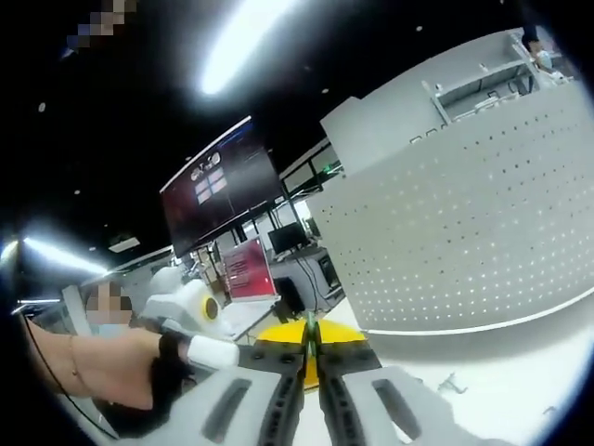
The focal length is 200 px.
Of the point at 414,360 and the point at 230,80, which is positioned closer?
the point at 414,360

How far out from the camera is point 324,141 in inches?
143.08

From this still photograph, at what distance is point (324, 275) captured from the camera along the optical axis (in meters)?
2.48

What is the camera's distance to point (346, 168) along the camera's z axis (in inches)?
114.89

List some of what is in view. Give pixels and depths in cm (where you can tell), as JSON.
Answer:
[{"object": "plate", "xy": [340, 333]}, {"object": "red laptop", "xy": [243, 274], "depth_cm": 77.8}, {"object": "thin green hook", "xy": [312, 325]}, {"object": "dark screen", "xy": [223, 200], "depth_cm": 66.1}]

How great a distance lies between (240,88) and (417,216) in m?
2.39

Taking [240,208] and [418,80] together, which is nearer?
[240,208]

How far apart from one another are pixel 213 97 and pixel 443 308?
2587 mm

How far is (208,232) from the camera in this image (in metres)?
0.69

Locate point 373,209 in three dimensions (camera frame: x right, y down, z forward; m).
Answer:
(0.118, -0.034, 0.344)

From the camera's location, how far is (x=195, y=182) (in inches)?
27.17

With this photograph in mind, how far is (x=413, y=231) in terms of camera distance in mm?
303

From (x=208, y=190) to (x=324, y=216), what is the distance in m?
0.50

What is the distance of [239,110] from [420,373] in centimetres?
285.6

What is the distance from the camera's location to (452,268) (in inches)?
10.41

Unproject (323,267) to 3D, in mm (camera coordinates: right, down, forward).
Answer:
(187, 504, 2493)

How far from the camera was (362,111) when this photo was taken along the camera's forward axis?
2496mm

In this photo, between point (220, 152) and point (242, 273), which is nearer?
point (220, 152)
